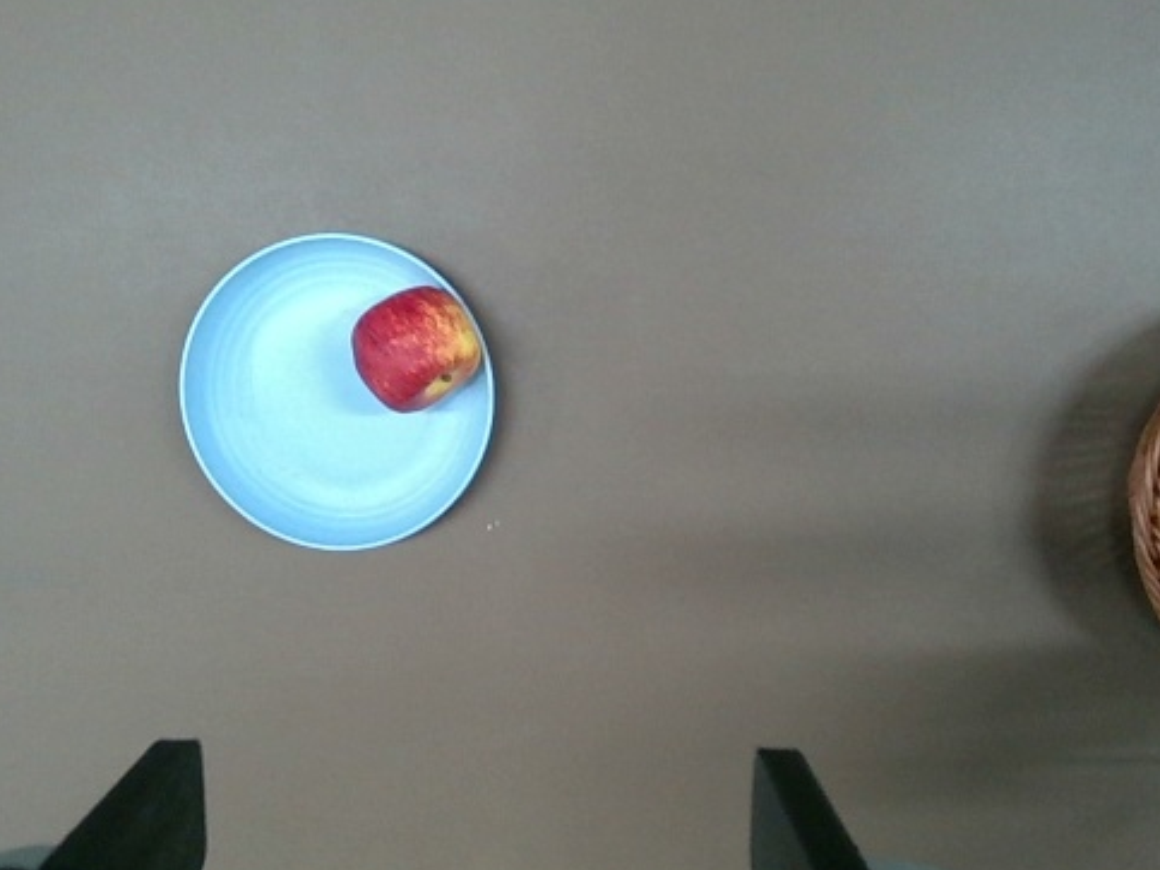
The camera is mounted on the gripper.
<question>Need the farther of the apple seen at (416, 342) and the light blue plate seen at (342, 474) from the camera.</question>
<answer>The light blue plate</answer>
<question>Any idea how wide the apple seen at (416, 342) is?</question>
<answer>About 7 centimetres</answer>
